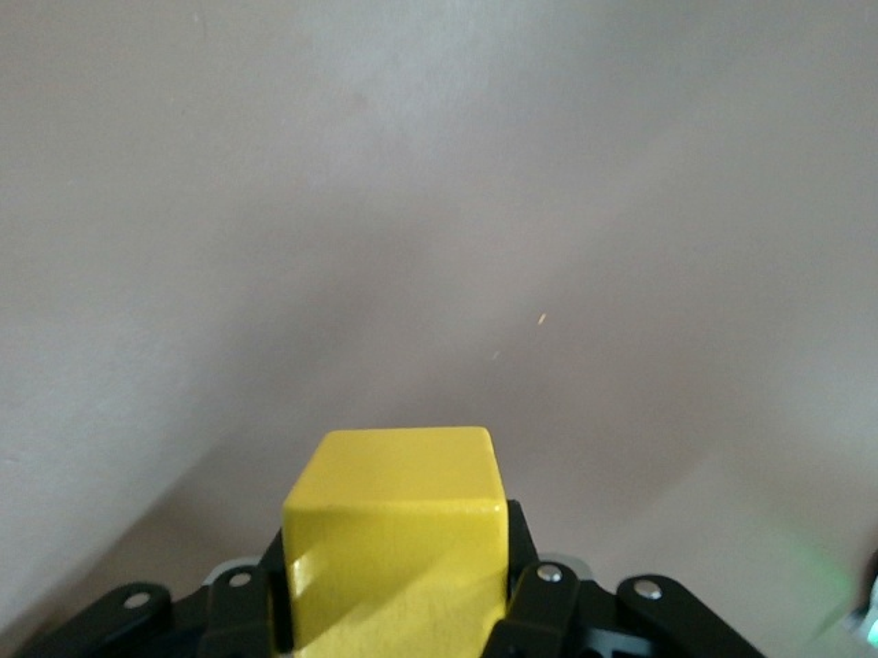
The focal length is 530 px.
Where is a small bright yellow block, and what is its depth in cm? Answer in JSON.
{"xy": [398, 527], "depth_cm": 11.4}
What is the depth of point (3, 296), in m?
0.343
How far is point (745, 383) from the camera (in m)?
0.448
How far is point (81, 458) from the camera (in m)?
0.384
